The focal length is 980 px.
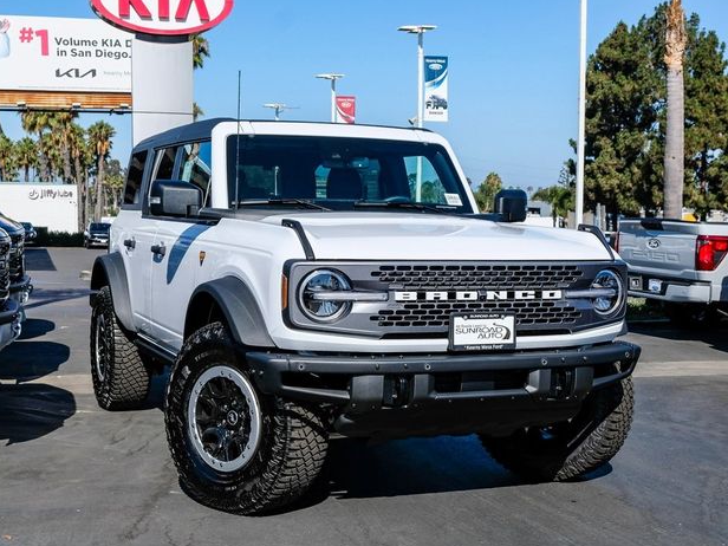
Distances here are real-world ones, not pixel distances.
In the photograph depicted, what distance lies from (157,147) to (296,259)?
3085 millimetres

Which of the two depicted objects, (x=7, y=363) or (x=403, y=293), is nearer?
(x=403, y=293)

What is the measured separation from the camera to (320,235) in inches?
176

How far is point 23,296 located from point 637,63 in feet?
134

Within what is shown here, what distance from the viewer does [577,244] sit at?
16.1ft

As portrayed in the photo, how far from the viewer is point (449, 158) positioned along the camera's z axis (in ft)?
21.2

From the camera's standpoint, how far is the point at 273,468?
4.40m

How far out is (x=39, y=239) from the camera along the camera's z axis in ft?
169

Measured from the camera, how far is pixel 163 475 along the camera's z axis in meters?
5.49

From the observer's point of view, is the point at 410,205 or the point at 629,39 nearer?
the point at 410,205

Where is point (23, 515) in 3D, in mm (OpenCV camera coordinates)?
(-1640, 1168, 4719)

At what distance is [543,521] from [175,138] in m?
3.50

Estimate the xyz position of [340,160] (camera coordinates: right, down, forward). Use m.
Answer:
(-0.14, -0.70, 6.03)

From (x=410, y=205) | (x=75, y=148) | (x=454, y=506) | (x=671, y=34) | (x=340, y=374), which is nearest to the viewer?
(x=340, y=374)

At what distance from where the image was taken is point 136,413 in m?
7.23

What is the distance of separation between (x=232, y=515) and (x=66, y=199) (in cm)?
5391

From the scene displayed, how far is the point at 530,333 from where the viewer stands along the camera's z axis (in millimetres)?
4587

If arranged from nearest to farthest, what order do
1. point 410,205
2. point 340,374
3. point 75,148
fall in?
point 340,374, point 410,205, point 75,148

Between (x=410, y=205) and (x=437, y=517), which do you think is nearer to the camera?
(x=437, y=517)

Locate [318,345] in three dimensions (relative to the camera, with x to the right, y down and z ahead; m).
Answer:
(-0.20, 0.31, 4.23)

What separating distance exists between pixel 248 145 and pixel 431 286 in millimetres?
1988

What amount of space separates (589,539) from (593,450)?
0.78m

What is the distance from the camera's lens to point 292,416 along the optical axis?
4.34 m
